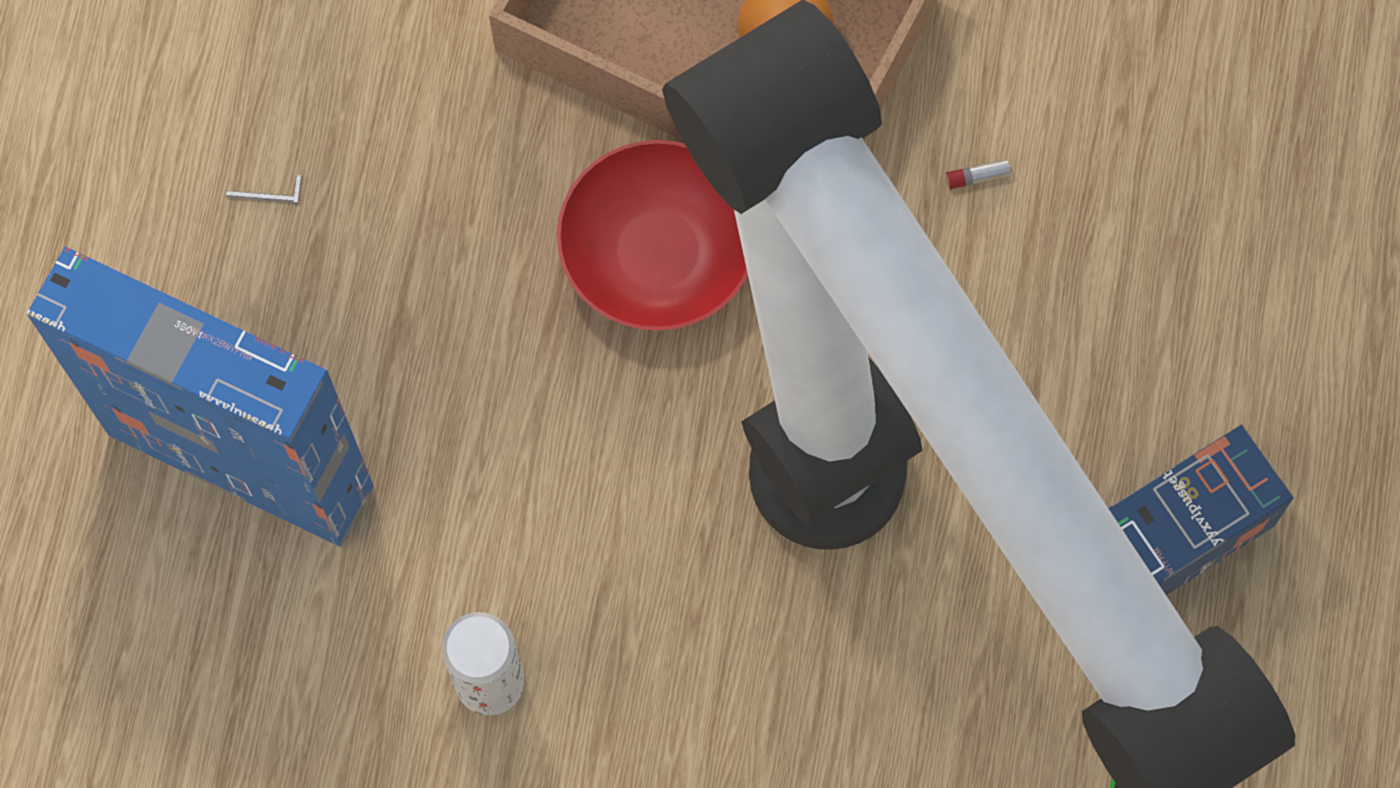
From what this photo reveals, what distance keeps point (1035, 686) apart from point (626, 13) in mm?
636

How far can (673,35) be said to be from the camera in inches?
105.48

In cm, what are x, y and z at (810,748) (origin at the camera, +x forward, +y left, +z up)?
(252.2, -8.4, -26.9)

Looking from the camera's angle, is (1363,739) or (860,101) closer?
(860,101)

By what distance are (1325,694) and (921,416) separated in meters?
0.62

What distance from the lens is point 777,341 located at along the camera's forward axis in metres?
2.26

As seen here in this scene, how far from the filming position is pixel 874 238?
2.02 metres

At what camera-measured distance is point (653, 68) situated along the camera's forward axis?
8.764 feet

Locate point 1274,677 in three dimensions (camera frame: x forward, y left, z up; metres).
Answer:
(2.535, -0.439, -0.217)

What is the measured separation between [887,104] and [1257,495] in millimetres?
448

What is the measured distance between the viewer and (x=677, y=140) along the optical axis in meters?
2.66

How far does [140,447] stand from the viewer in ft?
8.44

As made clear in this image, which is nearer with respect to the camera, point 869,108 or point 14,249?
point 869,108

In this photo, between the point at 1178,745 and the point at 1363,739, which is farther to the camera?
the point at 1363,739

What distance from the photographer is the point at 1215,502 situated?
2477 millimetres

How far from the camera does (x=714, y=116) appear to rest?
1.98 meters

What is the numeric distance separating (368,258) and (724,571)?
38.0cm
